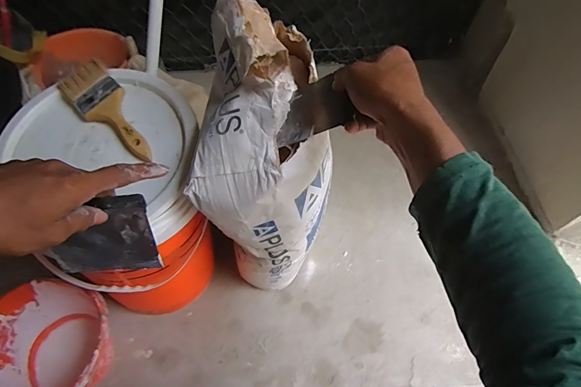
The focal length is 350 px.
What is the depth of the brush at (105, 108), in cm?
53.1
